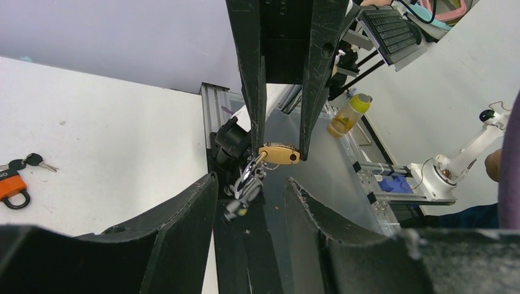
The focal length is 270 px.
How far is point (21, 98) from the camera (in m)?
0.568
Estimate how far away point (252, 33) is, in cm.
17.6
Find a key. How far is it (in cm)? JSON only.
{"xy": [33, 159], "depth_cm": 49.4}
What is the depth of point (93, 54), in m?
0.698
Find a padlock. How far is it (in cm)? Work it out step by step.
Pixel: (13, 187)
Endpoints: (15, 170), (15, 209)
Size in the image = 209 - 170 = 39 px
Physical size: about 6.8 cm
Depth = focal length * physical size / size in the image = 270 * 6.8 / 39 = 47.1 cm
